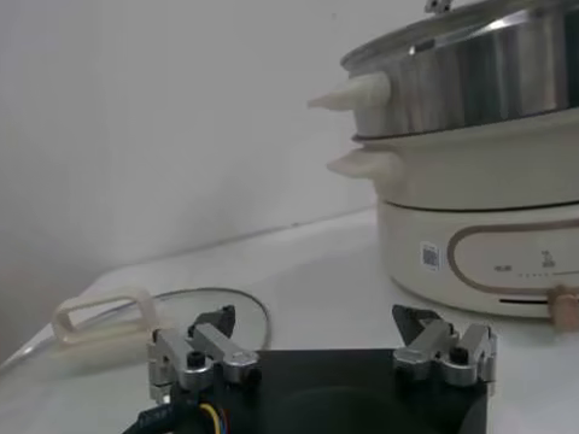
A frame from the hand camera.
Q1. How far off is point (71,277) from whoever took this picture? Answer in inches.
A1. 27.5 inches

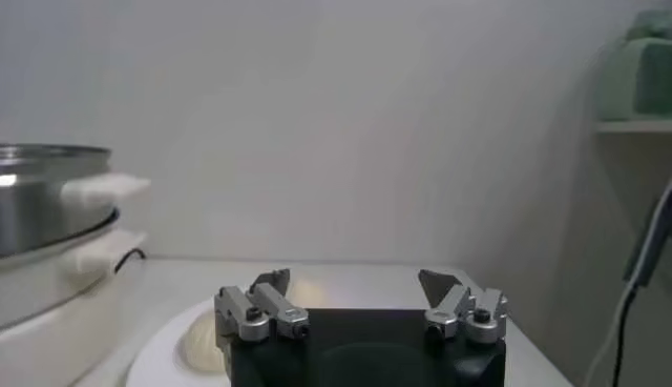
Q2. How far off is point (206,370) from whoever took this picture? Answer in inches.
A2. 14.7 inches

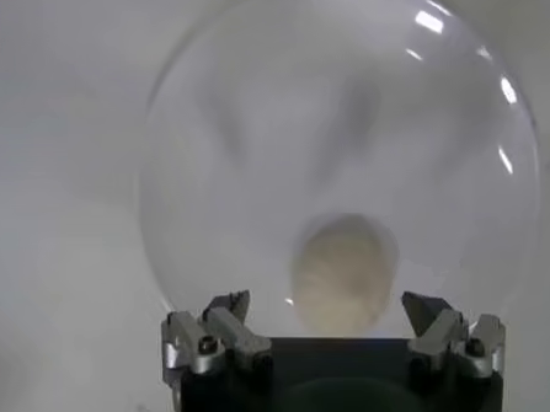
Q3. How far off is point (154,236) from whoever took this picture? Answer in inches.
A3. 12.3 inches

